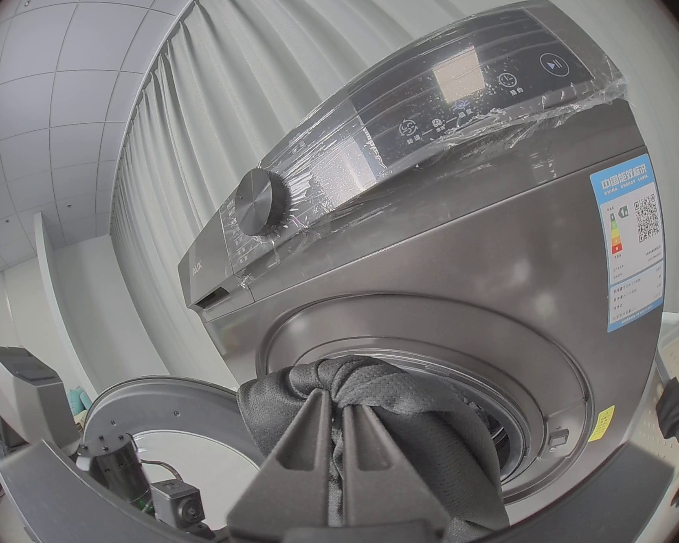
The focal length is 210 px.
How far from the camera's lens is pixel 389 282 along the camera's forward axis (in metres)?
0.153

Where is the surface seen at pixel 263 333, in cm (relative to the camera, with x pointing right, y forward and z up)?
(-9.6, 25.2, -7.9)

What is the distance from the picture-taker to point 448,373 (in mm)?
160

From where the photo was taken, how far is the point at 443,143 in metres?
0.101

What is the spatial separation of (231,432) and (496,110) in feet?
1.513

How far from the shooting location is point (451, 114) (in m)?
0.095

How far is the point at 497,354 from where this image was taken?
0.139 metres

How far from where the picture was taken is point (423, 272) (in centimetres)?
14.0

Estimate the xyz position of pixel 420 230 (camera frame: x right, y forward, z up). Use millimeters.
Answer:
(52, 131, 26)

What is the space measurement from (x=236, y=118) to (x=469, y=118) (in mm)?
1077

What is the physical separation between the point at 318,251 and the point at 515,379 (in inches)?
7.90

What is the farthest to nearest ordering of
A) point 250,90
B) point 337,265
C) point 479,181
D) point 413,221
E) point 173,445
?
point 250,90
point 173,445
point 337,265
point 413,221
point 479,181

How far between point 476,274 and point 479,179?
59 millimetres

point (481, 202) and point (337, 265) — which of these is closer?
point (481, 202)

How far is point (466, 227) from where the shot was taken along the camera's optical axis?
0.118 metres

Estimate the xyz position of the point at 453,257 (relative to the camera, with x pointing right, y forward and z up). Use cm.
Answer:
(7.3, 12.7, 0.9)

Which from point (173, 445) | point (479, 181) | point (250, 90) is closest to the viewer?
point (479, 181)

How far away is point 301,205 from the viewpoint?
0.160 meters

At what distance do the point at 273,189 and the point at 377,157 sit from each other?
85mm

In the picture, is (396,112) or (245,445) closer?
(396,112)

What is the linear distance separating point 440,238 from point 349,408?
0.359 ft

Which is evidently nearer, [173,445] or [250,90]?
[173,445]

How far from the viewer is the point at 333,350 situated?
22.2cm
